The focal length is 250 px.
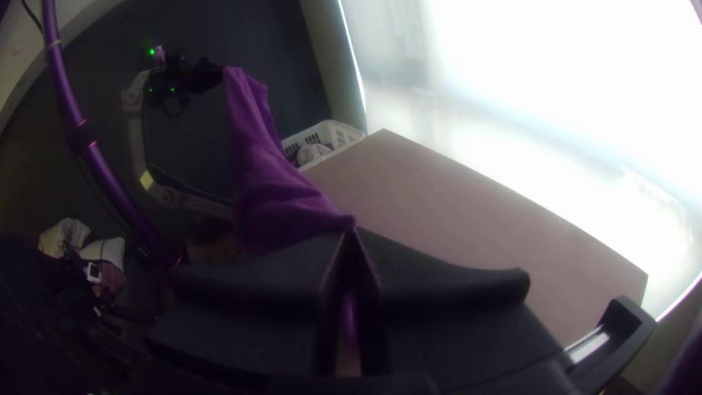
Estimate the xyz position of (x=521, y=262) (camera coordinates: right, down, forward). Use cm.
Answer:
(39.4, 22.2, 45.6)

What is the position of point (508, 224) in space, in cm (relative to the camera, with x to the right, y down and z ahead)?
(41.2, 14.9, 55.6)

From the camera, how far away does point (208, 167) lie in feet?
5.439

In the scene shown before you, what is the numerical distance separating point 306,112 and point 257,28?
0.767 m

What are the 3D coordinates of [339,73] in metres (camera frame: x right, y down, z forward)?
(-0.079, -0.619, 1.572)

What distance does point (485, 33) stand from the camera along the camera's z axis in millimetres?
621

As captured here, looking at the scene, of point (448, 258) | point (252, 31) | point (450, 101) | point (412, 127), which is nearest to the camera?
point (448, 258)

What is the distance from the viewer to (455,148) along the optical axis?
999mm

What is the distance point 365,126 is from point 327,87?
1.718 feet

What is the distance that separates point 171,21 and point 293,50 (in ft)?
3.160

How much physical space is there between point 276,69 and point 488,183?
1580mm

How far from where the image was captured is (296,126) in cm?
192.9

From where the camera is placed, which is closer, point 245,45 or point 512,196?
point 512,196

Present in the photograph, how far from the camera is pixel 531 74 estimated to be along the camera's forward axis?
1.830 ft

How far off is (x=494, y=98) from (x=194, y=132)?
5.868 ft

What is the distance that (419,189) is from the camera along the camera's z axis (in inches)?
29.95

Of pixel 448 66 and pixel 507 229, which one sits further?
pixel 448 66

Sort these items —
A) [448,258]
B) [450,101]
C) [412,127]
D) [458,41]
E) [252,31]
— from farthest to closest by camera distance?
[252,31], [412,127], [450,101], [458,41], [448,258]

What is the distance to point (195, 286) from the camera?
3.6cm

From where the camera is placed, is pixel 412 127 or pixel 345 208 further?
pixel 412 127

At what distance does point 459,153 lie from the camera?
988mm

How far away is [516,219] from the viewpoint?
0.558m

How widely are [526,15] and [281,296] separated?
2.602 ft
